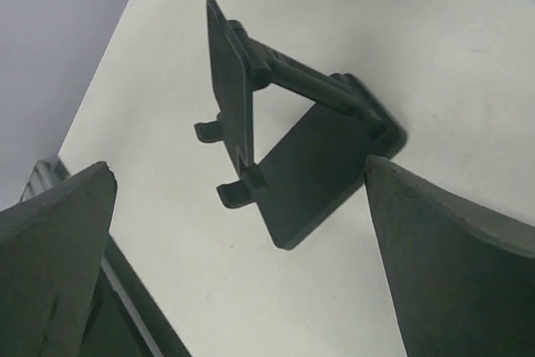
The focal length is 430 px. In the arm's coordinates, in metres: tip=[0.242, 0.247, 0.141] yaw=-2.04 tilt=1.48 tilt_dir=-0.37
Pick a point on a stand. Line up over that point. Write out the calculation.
Stand: pixel (312, 170)
Going straight down, the gripper lands at: (424, 241)
Error right in the image ≈ -0.062 m
Error up in the image ≈ 0.059 m
Image right, in the arm's axes = (cos(yaw), sin(yaw)) = (cos(-2.04), sin(-2.04)) = (-0.452, -0.892)
Image up, in the arm's axes = (-sin(yaw), cos(yaw)) = (0.892, -0.452)
Move = error right × image right + error up × image up = -0.062 × (-0.452, -0.892) + 0.059 × (0.892, -0.452) = (0.081, 0.029) m
New position = tip + move = (0.242, 0.247) + (0.081, 0.029) = (0.323, 0.276) m
Distance to move = √(0.081² + 0.029²) = 0.086 m
Lined up before moving (within 0.02 m)? 0.086 ≥ 0.02, so no
